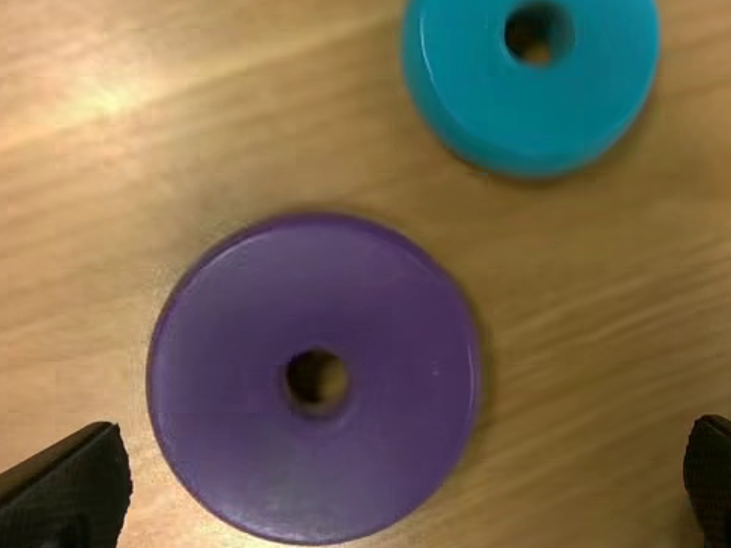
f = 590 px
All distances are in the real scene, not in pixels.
The spot at <171, 428> lies at a distance from the spot at <77, 412> of about 0.03 m.
The z-distance from the camera to the spot at <452, 448> is 0.14 m.
The distance from the camera to the spot at <171, 428> is 0.13 m.
